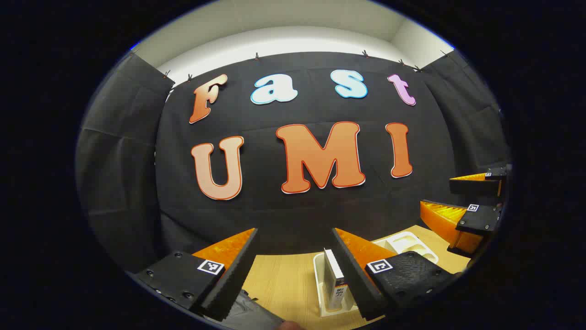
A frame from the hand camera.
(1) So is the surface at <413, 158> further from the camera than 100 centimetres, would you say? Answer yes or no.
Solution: no
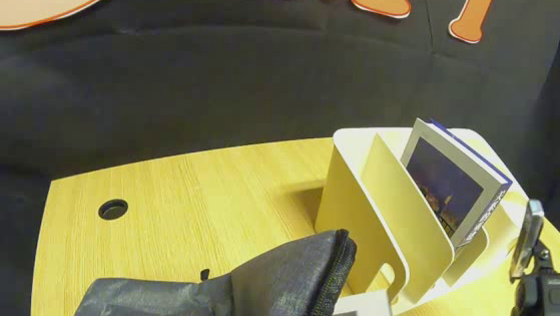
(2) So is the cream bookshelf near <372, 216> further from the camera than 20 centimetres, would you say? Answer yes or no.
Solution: yes
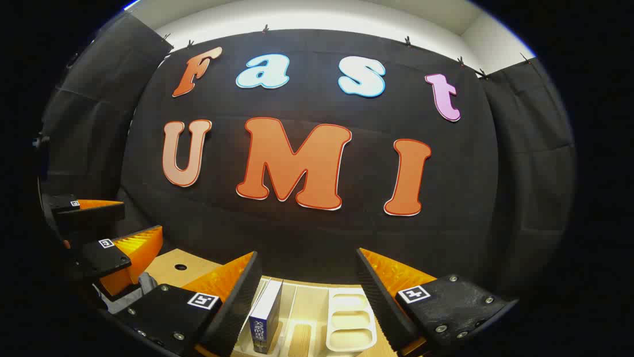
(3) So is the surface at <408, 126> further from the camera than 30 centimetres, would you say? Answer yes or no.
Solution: yes
